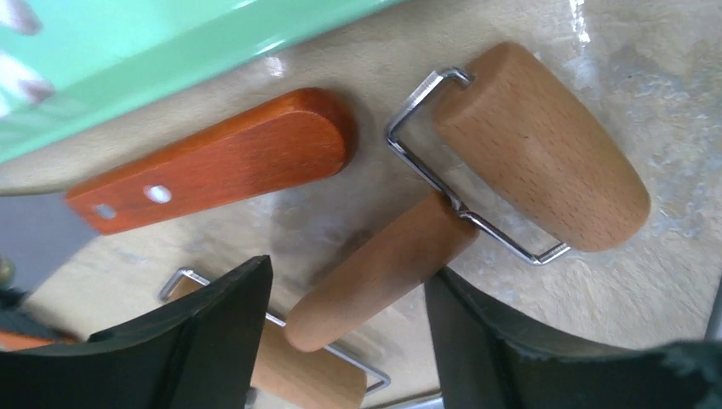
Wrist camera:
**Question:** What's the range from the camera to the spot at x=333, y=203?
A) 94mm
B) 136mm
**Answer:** B

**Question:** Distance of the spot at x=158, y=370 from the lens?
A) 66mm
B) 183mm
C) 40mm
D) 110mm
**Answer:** A

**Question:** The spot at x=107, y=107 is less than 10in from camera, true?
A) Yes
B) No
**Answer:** A

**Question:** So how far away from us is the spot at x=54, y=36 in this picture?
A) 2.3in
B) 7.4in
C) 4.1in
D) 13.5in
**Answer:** C

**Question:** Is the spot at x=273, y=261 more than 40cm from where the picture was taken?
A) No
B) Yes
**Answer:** A

